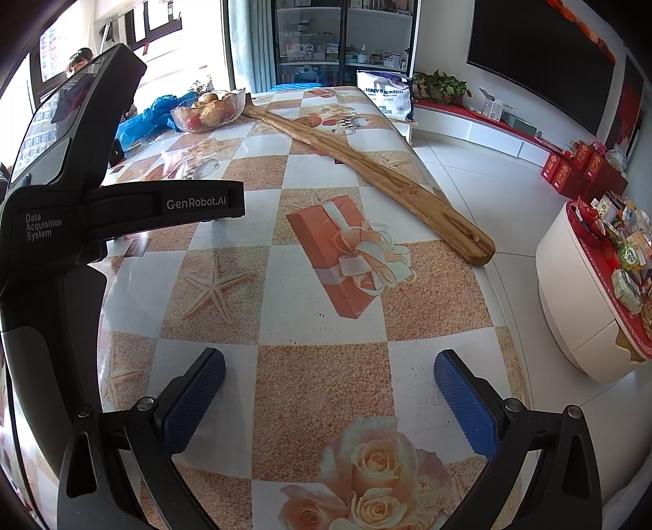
| excess range of the spot at (303, 99) relative to the spot at (360, 187) | 19 cm |
| excess range of the spot at (480, 89) relative to the spot at (441, 409) | 121 cm |
| excess range of the spot at (273, 203) relative to the spot at (432, 294) | 5 cm |
| measured depth of the spot at (301, 116) | 31 cm |
| the spot at (301, 116) to the spot at (273, 203) straight line | 23 cm |
| the spot at (303, 99) distance from the spot at (441, 409) | 50 cm |
